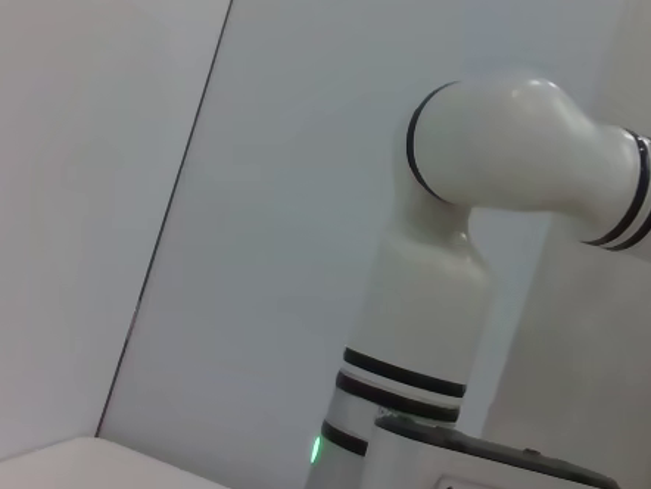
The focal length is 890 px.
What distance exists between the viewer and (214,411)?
0.97 metres

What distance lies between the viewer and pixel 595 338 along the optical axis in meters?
1.95

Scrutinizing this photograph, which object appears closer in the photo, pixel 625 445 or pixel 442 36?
pixel 442 36

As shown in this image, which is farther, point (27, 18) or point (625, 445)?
point (625, 445)

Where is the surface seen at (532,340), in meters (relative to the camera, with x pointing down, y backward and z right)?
(0.214, -1.974, 0.458)

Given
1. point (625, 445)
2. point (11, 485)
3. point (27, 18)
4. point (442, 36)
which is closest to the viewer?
point (27, 18)

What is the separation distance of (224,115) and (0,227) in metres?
0.31

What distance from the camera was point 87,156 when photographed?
2.617 ft

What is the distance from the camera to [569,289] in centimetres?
195.6

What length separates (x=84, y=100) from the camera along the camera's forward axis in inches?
30.08

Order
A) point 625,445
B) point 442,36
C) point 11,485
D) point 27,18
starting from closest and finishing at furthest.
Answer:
point 27,18 < point 11,485 < point 442,36 < point 625,445

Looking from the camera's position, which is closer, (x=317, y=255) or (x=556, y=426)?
(x=317, y=255)

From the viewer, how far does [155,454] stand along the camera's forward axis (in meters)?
0.98

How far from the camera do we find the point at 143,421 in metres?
0.98

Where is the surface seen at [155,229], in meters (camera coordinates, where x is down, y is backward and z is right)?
(-0.016, -0.962, -0.181)

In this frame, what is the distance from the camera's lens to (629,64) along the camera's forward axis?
1.84 metres

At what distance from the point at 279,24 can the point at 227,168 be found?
16.2 centimetres

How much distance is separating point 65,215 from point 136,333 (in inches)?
8.73

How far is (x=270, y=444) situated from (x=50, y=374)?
0.24 metres

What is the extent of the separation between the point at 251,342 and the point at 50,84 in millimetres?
365

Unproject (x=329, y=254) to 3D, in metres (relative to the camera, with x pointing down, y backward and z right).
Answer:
(0.010, -0.949, 0.004)

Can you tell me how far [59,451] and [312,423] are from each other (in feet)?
0.83

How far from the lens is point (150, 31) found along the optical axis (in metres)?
0.83
